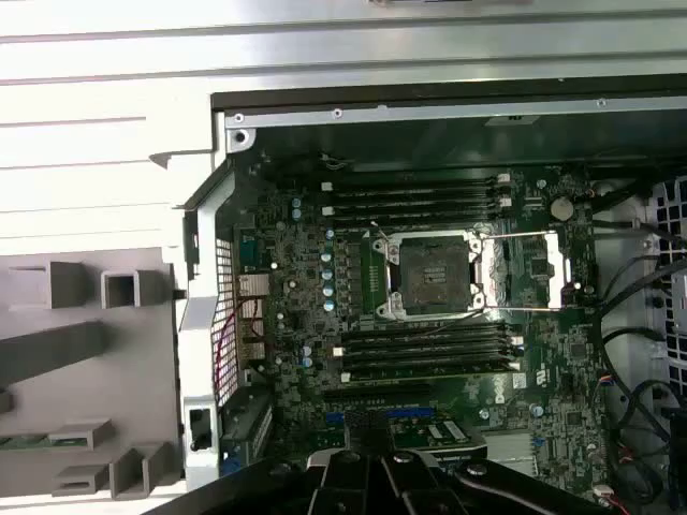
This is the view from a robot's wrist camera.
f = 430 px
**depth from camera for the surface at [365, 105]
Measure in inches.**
8.5 inches

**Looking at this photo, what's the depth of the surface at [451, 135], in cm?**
25.9 centimeters

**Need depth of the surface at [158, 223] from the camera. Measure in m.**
0.381 meters

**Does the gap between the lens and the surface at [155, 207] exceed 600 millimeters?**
Nope

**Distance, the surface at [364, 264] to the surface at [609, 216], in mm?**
232 millimeters

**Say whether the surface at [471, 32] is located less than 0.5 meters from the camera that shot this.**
Yep

